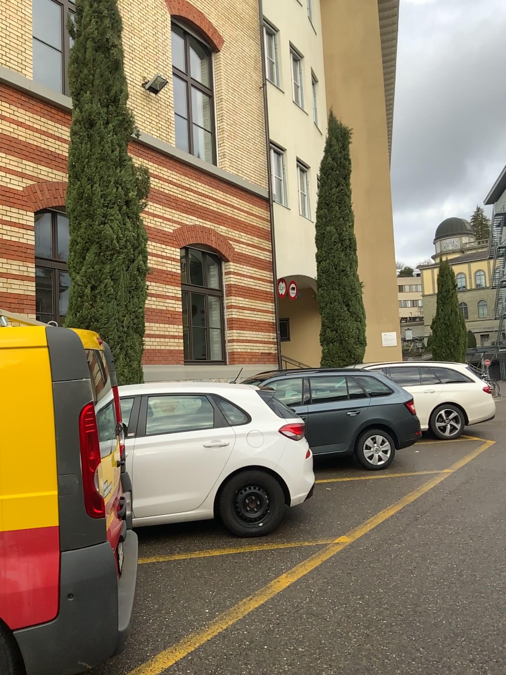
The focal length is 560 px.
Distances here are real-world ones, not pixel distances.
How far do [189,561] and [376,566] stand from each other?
1518mm

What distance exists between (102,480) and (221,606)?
150 centimetres

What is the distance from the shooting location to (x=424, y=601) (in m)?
3.68

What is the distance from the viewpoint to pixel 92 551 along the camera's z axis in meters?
2.60

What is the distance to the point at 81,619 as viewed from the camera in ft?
8.38

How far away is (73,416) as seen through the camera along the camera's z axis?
8.65ft

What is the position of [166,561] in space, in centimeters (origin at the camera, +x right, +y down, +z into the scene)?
(-72, 193, 468)

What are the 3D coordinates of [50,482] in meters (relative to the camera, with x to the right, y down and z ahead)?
(-0.92, 0.70, 2.56)

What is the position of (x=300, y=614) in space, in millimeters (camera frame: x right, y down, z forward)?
(308, 1801, 3557)

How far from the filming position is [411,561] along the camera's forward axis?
432 cm

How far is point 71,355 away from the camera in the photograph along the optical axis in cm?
266

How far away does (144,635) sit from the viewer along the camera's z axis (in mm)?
3303

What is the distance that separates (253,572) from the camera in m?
4.32

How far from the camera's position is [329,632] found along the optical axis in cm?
332
